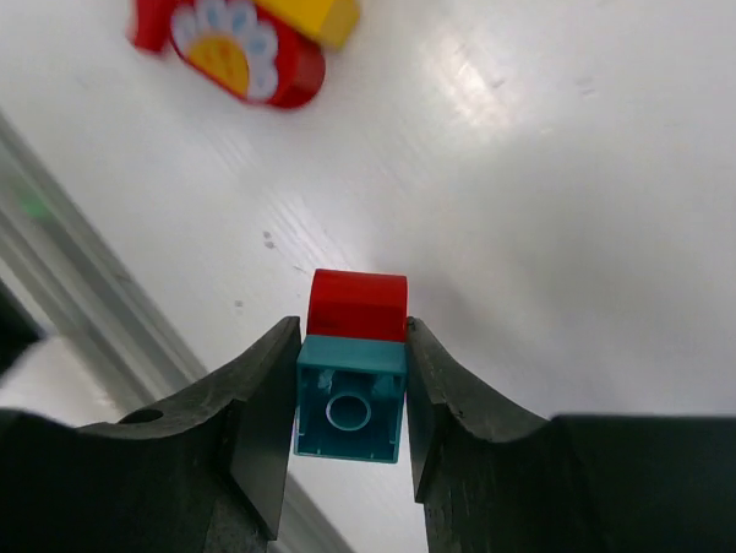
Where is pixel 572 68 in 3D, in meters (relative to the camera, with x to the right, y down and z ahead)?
(0.083, -0.085, 0.192)

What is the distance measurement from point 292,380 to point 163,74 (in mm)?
192

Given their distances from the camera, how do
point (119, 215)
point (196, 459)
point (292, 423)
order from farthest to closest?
point (119, 215) → point (292, 423) → point (196, 459)

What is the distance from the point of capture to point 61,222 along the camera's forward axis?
0.285 meters

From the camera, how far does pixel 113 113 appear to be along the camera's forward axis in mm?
255

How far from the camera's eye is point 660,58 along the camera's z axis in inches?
7.21

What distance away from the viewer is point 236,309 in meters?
0.263

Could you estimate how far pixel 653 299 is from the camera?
20.4 centimetres

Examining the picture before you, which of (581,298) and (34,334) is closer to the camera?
(581,298)

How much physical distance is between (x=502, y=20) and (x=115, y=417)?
30.6 centimetres

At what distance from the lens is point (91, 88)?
255mm

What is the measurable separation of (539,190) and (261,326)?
15.6cm

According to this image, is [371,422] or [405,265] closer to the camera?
[371,422]

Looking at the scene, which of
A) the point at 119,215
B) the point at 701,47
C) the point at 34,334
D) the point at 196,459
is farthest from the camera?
the point at 34,334

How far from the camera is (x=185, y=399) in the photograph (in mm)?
86

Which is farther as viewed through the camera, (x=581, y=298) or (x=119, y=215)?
(x=119, y=215)

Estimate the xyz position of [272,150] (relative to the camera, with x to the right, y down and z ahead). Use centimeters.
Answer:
(-4.7, -6.2, 23.5)

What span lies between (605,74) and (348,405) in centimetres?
16.4

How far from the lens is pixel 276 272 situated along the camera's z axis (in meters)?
0.251

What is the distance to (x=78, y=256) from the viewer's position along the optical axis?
290 millimetres

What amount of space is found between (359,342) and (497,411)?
7.5 cm

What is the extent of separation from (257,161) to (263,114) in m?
0.023

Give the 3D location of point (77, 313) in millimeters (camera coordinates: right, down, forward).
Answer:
(-186, 24, 307)
